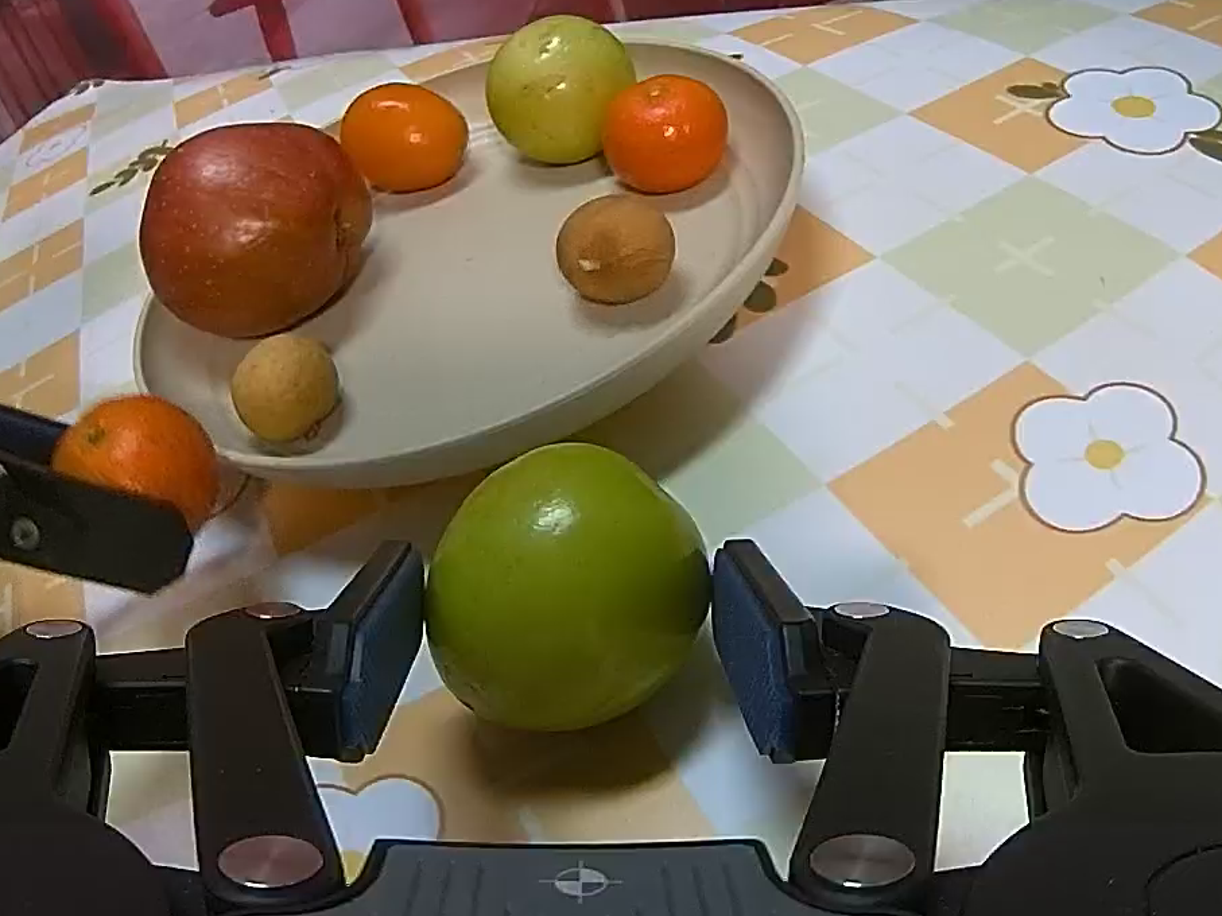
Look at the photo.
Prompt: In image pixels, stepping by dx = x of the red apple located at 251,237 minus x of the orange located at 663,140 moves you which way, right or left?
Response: left

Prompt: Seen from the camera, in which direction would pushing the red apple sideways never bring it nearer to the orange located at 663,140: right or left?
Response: left

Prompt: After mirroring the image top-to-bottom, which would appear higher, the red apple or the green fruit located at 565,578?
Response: the green fruit

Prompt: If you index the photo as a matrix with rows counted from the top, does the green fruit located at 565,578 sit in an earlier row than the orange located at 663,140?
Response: no

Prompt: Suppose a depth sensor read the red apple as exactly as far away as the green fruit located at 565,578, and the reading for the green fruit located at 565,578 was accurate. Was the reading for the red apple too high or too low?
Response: too low

